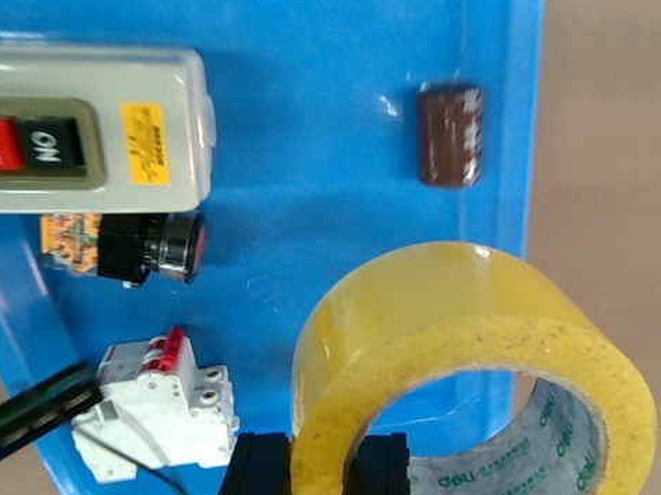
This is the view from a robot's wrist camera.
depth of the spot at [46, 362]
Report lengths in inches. 11 in
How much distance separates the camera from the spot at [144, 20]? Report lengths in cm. 23 cm
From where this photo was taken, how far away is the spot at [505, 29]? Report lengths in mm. 223 mm
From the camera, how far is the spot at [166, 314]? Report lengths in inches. 12 in
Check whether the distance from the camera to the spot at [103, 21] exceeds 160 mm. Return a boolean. true
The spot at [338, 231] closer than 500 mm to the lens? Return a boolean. true
